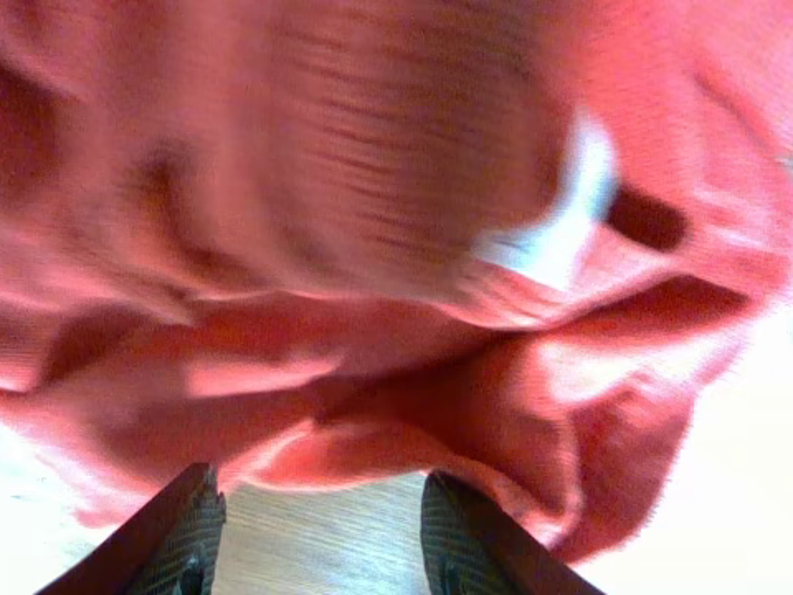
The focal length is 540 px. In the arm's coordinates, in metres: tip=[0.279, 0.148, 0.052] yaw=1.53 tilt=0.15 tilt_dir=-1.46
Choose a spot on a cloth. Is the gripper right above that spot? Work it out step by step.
Cloth: pixel (149, 200)
Where the gripper would land: (349, 340)
Offset right in the picture ≈ -0.052 m
Offset up in the picture ≈ 0.036 m
Picture right, in the arm's axes = (cos(yaw), sin(yaw)) = (cos(1.53), sin(1.53)) = (0.041, 0.999)
Picture up, in the arm's axes = (-sin(yaw), cos(yaw)) = (-0.999, 0.041)
Move = offset right * picture right + offset up * picture up = -0.052 * (0.041, 0.999) + 0.036 * (-0.999, 0.041) = (-0.038, -0.050) m
Target = tip + move = (0.279, 0.148) + (-0.038, -0.050) = (0.241, 0.098) m
Length of the move = sqrt((-0.038)^2 + (-0.050)^2) = 0.063 m
Lined up (within 0.02 m)? 0.063 >= 0.02, so no
